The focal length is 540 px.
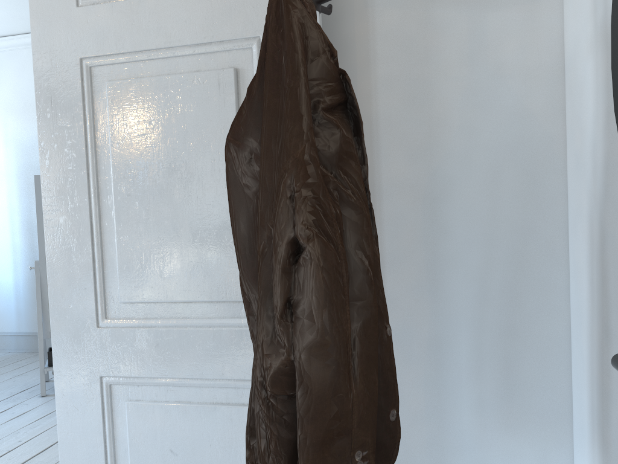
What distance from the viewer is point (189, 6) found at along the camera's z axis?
1.13 meters

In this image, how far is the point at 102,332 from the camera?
47.9 inches

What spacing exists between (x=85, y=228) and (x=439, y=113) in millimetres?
818

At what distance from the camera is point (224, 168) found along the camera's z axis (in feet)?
3.72

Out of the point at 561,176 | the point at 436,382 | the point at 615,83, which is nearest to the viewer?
the point at 615,83

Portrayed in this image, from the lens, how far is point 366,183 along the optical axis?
785 mm

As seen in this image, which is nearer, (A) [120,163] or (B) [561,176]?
(B) [561,176]

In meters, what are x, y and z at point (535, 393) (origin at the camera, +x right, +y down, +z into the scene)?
(0.47, 0.31, 1.10)

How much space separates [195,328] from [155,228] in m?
0.24

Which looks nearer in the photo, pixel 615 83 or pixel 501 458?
pixel 615 83

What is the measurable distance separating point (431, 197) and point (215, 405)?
0.65 meters

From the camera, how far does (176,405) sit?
119cm

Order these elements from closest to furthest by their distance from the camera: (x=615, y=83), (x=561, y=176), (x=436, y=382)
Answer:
(x=615, y=83) → (x=561, y=176) → (x=436, y=382)

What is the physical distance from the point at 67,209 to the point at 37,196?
287 cm

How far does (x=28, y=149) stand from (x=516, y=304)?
484 centimetres

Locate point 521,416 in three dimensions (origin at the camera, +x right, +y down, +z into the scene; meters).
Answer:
(0.44, 0.36, 1.11)

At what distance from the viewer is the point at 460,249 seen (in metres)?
1.12

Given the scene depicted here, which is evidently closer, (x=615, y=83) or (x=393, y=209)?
(x=615, y=83)

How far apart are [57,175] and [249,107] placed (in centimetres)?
65

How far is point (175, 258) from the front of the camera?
3.83 feet

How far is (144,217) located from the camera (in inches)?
46.4

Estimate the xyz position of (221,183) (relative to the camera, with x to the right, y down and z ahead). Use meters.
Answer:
(-0.19, -0.12, 1.14)

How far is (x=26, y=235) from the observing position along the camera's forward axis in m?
4.86
